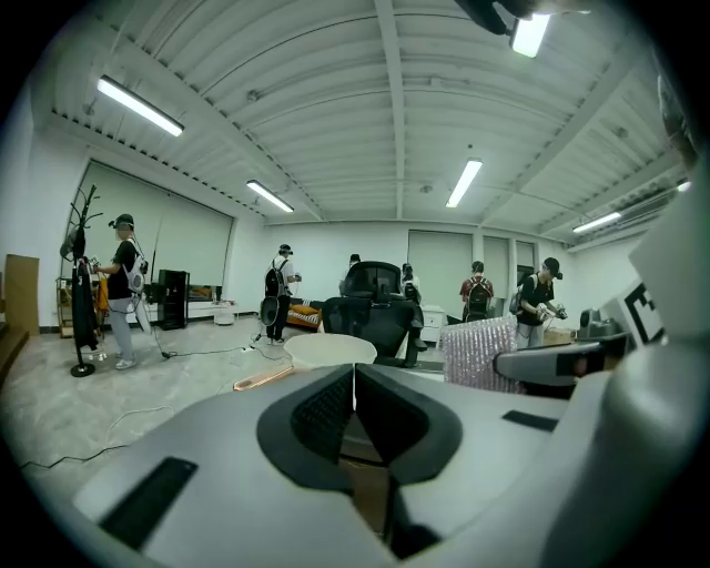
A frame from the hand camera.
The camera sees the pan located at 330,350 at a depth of 65.5 centimeters.
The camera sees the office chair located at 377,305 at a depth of 77.4 centimeters.
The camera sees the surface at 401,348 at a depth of 96.1 centimeters.
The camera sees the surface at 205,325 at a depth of 269.1 centimeters.
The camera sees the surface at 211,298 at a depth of 339.0 centimeters.
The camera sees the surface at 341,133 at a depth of 164.4 centimeters.
